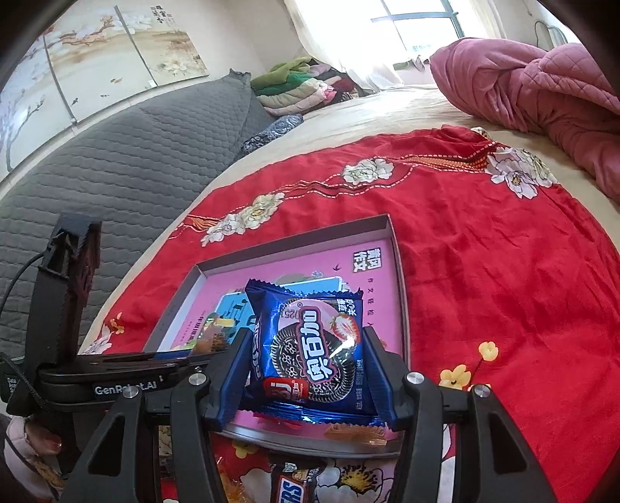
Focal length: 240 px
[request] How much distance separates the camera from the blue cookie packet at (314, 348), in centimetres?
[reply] 10.3 cm
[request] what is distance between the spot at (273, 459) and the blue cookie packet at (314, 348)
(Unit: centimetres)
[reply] 11.1 cm
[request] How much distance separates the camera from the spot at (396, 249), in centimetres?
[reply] 20.1 cm
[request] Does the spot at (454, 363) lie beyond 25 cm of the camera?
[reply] no
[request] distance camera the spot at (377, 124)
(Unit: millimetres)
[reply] 635 mm
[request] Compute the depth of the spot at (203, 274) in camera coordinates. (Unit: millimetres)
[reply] 370 mm
